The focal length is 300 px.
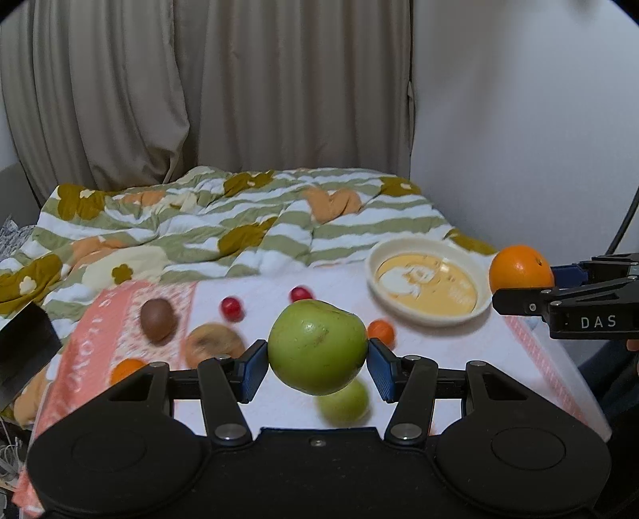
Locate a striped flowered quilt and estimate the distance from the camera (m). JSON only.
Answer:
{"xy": [240, 224], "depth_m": 0.965}

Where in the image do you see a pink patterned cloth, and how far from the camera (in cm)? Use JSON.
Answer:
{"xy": [92, 331], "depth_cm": 34.1}

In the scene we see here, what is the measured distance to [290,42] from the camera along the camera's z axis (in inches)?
41.52

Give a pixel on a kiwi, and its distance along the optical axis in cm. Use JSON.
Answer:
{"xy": [157, 318], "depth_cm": 34.4}

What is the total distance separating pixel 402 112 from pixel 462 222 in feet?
2.131

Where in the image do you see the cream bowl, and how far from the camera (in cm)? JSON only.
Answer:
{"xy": [429, 288], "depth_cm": 43.5}

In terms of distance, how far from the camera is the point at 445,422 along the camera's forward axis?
0.271 m

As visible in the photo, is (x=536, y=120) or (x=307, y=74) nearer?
(x=536, y=120)

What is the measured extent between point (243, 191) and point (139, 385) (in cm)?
116.2

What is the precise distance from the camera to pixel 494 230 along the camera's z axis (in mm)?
933

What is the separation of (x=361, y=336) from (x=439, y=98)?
4.326ft

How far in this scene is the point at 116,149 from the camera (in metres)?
1.083

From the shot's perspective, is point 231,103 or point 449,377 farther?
point 231,103

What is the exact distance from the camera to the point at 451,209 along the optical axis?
1175mm

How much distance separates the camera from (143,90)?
955mm

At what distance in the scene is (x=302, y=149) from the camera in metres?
1.427

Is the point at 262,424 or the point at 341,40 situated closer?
the point at 262,424

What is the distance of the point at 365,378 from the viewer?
12.71 inches

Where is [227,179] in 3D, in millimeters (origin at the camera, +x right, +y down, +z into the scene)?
(-415, -449, 1252)

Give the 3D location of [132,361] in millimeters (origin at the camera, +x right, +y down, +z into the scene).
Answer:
(-206, 92, 274)

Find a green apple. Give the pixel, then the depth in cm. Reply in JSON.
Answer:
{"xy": [318, 351], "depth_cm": 13.1}

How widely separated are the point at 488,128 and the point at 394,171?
0.713 m
